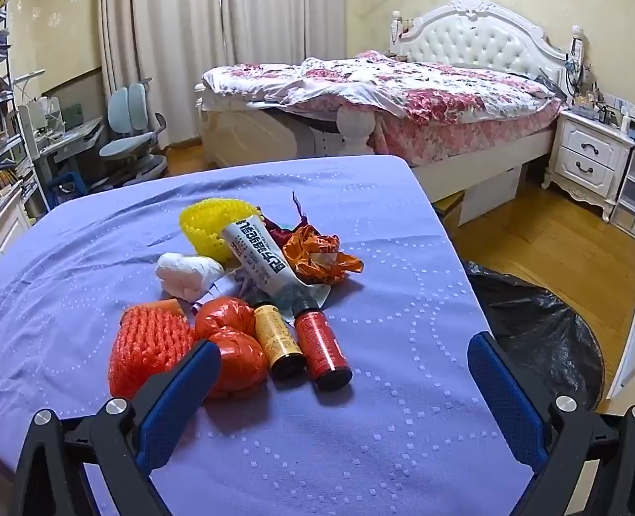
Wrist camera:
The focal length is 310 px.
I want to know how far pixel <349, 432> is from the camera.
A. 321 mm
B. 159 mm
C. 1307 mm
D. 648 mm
B.

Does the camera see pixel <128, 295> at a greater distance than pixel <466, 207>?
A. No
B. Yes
A.

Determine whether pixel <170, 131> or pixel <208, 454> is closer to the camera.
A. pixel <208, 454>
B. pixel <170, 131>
A.

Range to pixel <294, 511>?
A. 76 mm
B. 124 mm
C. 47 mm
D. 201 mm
B.

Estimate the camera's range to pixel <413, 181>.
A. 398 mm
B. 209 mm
A.

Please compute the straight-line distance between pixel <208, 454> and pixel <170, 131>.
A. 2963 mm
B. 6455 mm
A.

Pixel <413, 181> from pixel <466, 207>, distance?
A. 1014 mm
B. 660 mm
A.

